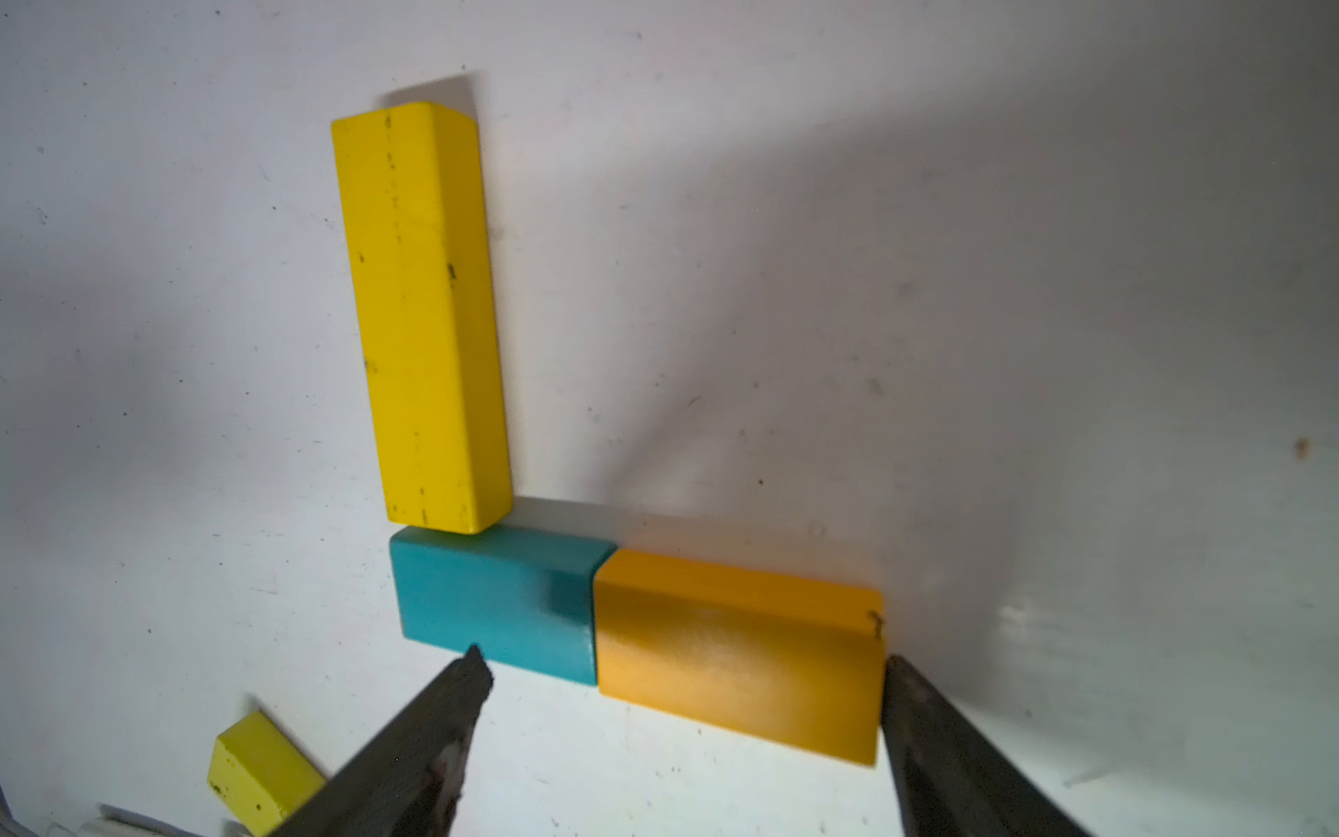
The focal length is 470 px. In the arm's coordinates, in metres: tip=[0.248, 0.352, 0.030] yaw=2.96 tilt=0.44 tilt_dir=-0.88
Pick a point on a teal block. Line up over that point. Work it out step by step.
Teal block: at (501, 601)
Spot straight below the gripper: (680, 663)
Error right in the picture ~ -0.045 m
Error up in the picture ~ 0.005 m
Picture right, in the arm's axes = (cos(yaw), sin(yaw)) = (cos(2.96), sin(2.96)) = (-0.984, 0.181)
Picture up, in the arm's axes = (-sin(yaw), cos(yaw)) = (-0.181, -0.984)
Move = error right * picture right + error up * picture up = -0.045 * (-0.984, 0.181) + 0.005 * (-0.181, -0.984) = (0.043, -0.013) m
New position = tip + move = (0.248, 0.352) + (0.043, -0.013) = (0.291, 0.339) m
Distance to move = sqrt(0.043**2 + (-0.013)**2) = 0.045 m
Lined up before the move (within 0.02 m)? 0.045 >= 0.02, so no
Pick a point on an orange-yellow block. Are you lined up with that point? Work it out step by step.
Orange-yellow block: at (739, 652)
Spot straight below the gripper: (680, 663)
Error right in the picture ~ 0.013 m
Error up in the picture ~ 0.005 m
Picture right, in the arm's axes = (cos(yaw), sin(yaw)) = (cos(2.96), sin(2.96)) = (-0.984, 0.181)
Picture up, in the arm's axes = (-sin(yaw), cos(yaw)) = (-0.181, -0.984)
Move = error right * picture right + error up * picture up = 0.013 * (-0.984, 0.181) + 0.005 * (-0.181, -0.984) = (-0.014, -0.003) m
New position = tip + move = (0.248, 0.352) + (-0.014, -0.003) = (0.234, 0.349) m
Distance to move = sqrt((-0.014)**2 + (-0.003)**2) = 0.014 m
Lined up (within 0.02 m)? 0.014 < 0.02, so yes
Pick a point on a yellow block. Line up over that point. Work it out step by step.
Yellow block: at (425, 318)
Spot straight below the gripper: (680, 663)
Error right in the picture ~ -0.058 m
Error up in the picture ~ 0.068 m
Picture right, in the arm's axes = (cos(yaw), sin(yaw)) = (cos(2.96), sin(2.96)) = (-0.984, 0.181)
Picture up, in the arm's axes = (-sin(yaw), cos(yaw)) = (-0.181, -0.984)
Move = error right * picture right + error up * picture up = -0.058 * (-0.984, 0.181) + 0.068 * (-0.181, -0.984) = (0.045, -0.077) m
New position = tip + move = (0.248, 0.352) + (0.045, -0.077) = (0.293, 0.275) m
Distance to move = sqrt(0.045**2 + (-0.077)**2) = 0.089 m
Lined up before the move (within 0.02 m)? 0.089 >= 0.02, so no
